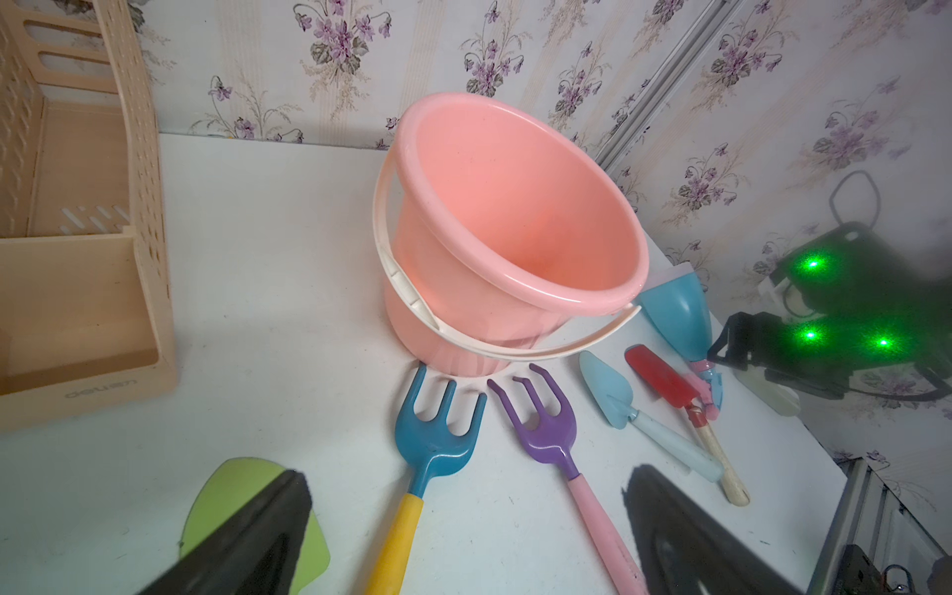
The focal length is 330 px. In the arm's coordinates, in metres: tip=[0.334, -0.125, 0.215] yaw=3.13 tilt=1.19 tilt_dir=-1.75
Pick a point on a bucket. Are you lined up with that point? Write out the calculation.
Bucket: at (533, 253)
Going straight down, the gripper lands at: (360, 547)
Error right in the picture ≈ 0.130 m
Error up in the picture ≈ 0.258 m
Picture right, in the arm's axes = (cos(yaw), sin(yaw)) = (cos(3.13), sin(3.13)) = (-1.000, 0.012)
Picture up, in the arm's axes = (-sin(yaw), cos(yaw)) = (-0.012, -1.000)
Move = error right * picture right + error up * picture up = 0.130 * (-1.000, 0.012) + 0.258 * (-0.012, -1.000) = (-0.133, -0.256) m
New position = tip + move = (0.334, -0.125) + (-0.133, -0.256) = (0.201, -0.381) m
Distance to move = sqrt((-0.133)^2 + (-0.256)^2) = 0.288 m
Lined up (within 0.02 m)? 0.288 >= 0.02, so no
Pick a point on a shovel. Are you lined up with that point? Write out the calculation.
Shovel: at (610, 387)
Going straight down, the gripper lands at: (360, 547)
Error right in the picture ≈ 0.272 m
Error up in the picture ≈ 0.160 m
Picture right, in the arm's axes = (cos(yaw), sin(yaw)) = (cos(3.13), sin(3.13)) = (-1.000, 0.012)
Picture up, in the arm's axes = (-sin(yaw), cos(yaw)) = (-0.012, -1.000)
Move = error right * picture right + error up * picture up = 0.272 * (-1.000, 0.012) + 0.160 * (-0.012, -1.000) = (-0.274, -0.157) m
New position = tip + move = (0.334, -0.125) + (-0.274, -0.157) = (0.060, -0.282) m
Distance to move = sqrt((-0.274)^2 + (-0.157)^2) = 0.316 m
Lined up (within 0.02 m)? 0.316 >= 0.02, so no
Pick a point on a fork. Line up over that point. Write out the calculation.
Fork: at (547, 443)
Going straight down, the gripper lands at: (360, 547)
Error right in the picture ≈ 0.161 m
Error up in the picture ≈ 0.082 m
Picture right, in the arm's axes = (cos(yaw), sin(yaw)) = (cos(3.13), sin(3.13)) = (-1.000, 0.012)
Picture up, in the arm's axes = (-sin(yaw), cos(yaw)) = (-0.012, -1.000)
Move = error right * picture right + error up * picture up = 0.161 * (-1.000, 0.012) + 0.082 * (-0.012, -1.000) = (-0.162, -0.080) m
New position = tip + move = (0.334, -0.125) + (-0.162, -0.080) = (0.172, -0.205) m
Distance to move = sqrt((-0.162)^2 + (-0.080)^2) = 0.181 m
Lined up before moving (within 0.02 m)? 0.181 >= 0.02, so no
